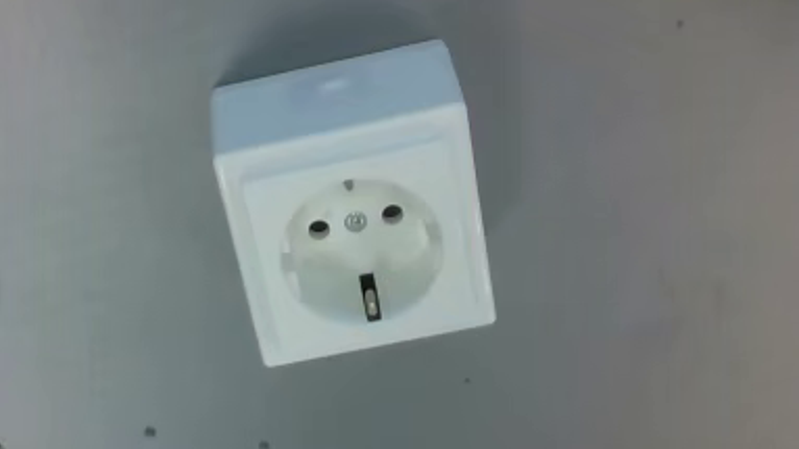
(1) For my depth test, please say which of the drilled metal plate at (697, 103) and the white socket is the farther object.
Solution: drilled metal plate
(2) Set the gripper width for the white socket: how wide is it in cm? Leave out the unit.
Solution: 6.0
